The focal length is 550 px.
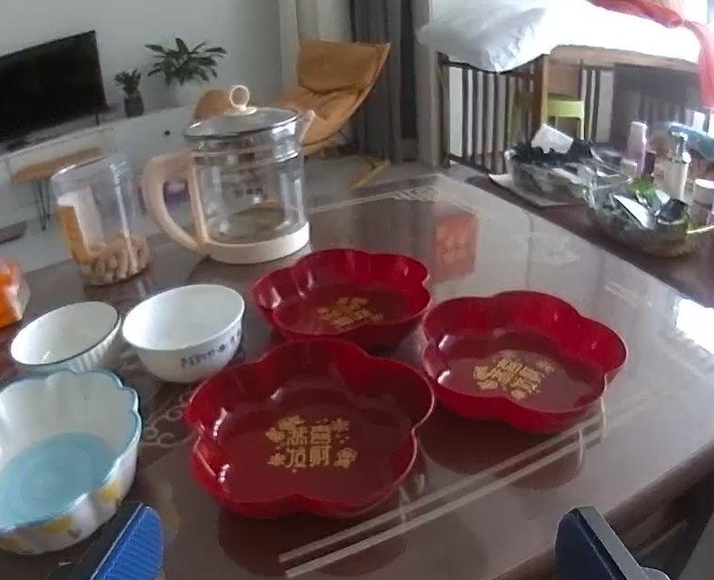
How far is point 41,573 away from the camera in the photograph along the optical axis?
297 mm

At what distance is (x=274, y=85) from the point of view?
3.085 metres

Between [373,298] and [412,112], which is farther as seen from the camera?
[412,112]

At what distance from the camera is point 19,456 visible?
0.386 metres

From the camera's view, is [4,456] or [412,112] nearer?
[4,456]

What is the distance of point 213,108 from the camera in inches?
91.79

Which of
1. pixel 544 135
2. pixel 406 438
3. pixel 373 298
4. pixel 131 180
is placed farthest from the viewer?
pixel 544 135

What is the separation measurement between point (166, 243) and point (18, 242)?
6.990ft

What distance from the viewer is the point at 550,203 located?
41.15 inches

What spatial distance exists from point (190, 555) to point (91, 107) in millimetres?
2993

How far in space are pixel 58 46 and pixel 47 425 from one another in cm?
287.0

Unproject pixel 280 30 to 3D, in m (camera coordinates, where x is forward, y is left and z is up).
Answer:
(2.988, 0.439, 1.532)

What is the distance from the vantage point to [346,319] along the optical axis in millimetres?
560

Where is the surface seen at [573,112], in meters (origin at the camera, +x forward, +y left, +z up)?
(2.261, -0.956, 0.813)

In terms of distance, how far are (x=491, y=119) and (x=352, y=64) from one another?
67.8cm

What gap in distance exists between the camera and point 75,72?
8.481ft

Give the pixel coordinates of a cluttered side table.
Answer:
(675, 214)

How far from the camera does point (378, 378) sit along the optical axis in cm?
43.3
